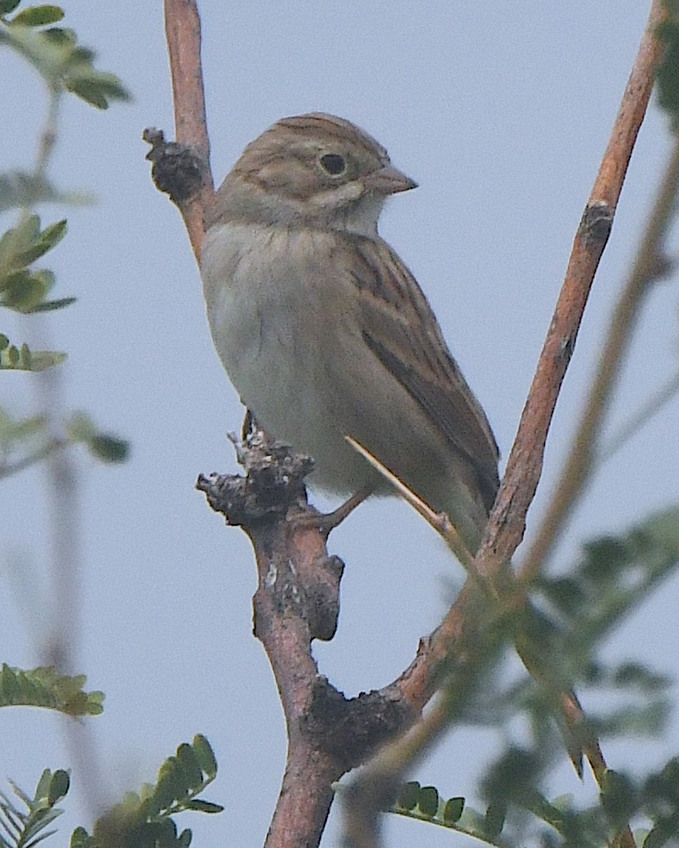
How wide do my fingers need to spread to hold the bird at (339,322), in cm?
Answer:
4.6 centimetres
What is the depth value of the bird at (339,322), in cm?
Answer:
38.7 centimetres
